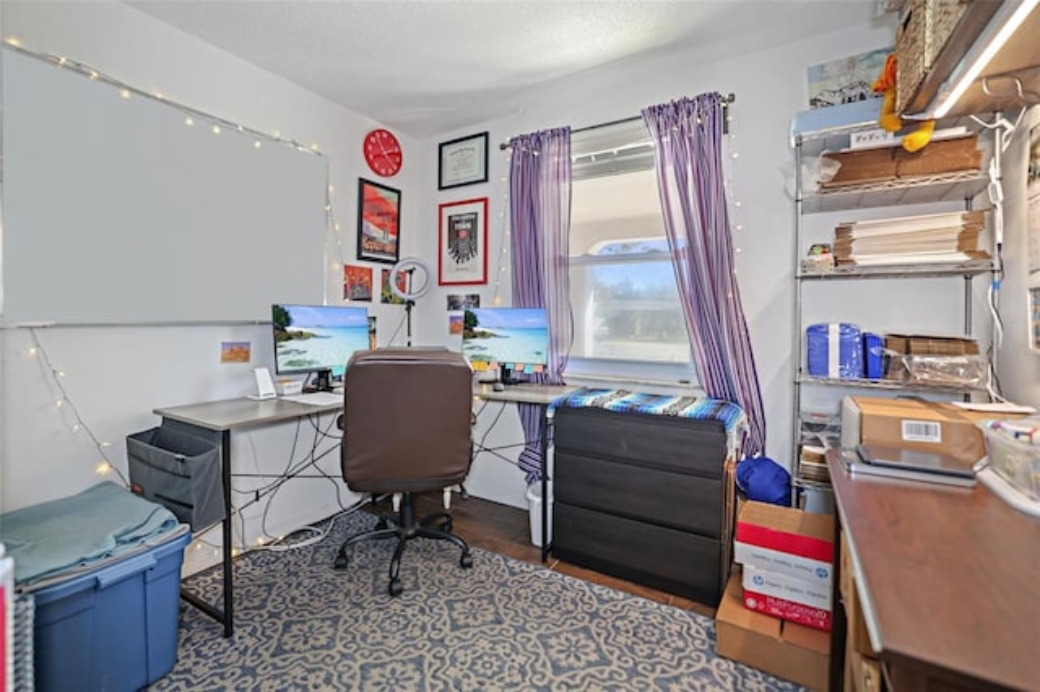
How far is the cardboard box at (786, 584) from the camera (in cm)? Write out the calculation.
Opposite edges: (742, 576), (831, 598)
Real size ≈ 32.6 cm
Apparent size = √((831 − 742)² + (598 − 576)²) = 92 px
Focal length ≈ 490 px
Distance = focal length × real size ÷ apparent size = 490 × 32.6 ÷ 92 = 173.6 cm
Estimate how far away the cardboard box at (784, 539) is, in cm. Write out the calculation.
Opposite edges: (735, 532), (833, 550)
Real size ≈ 36.2 cm
Apparent size = √((833 − 735)² + (550 − 532)²) = 100 px
Distance = focal length × real size ÷ apparent size = 490 × 36.2 ÷ 100 = 177.4 cm
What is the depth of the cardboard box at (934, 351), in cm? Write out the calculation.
Opposite edges: (884, 348), (979, 353)
Real size ≈ 37.5 cm
Apparent size = √((979 − 884)² + (353 − 348)²) = 95 px
Distance = focal length × real size ÷ apparent size = 490 × 37.5 ÷ 95 = 193.4 cm
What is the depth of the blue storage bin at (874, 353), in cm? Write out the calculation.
Opposite edges: (872, 333), (874, 380)
Real size ≈ 19.3 cm
Apparent size = √((874 − 872)² + (380 − 333)²) = 47 px
Distance = focal length × real size ÷ apparent size = 490 × 19.3 ÷ 47 = 201.2 cm
